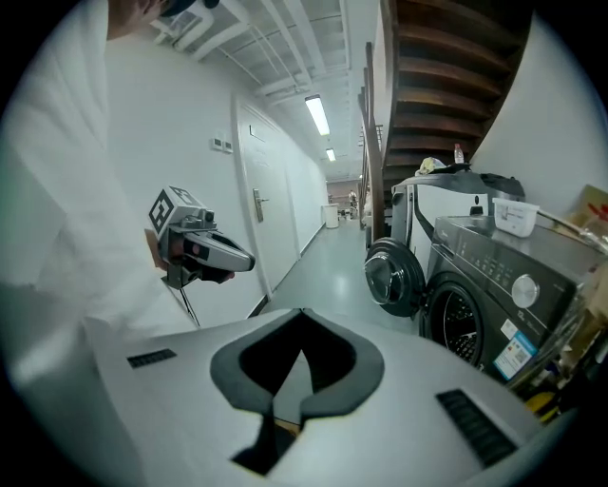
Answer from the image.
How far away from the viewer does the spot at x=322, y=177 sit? 164.2 in
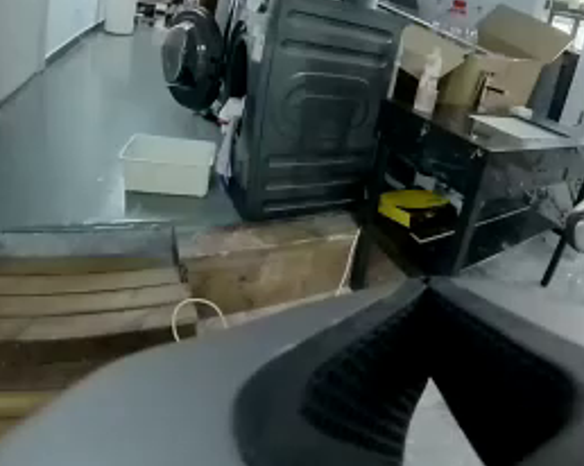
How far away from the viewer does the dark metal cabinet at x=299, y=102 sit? 45.6 in
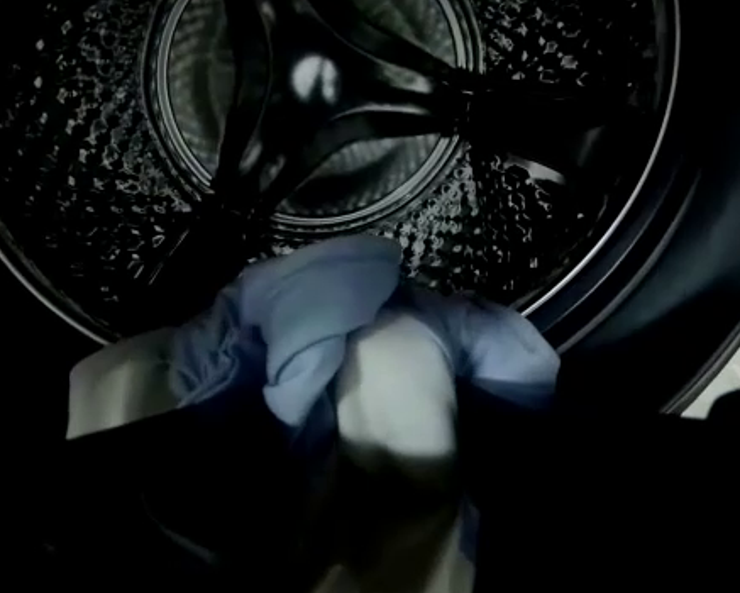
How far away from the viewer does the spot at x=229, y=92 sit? 10.5 in
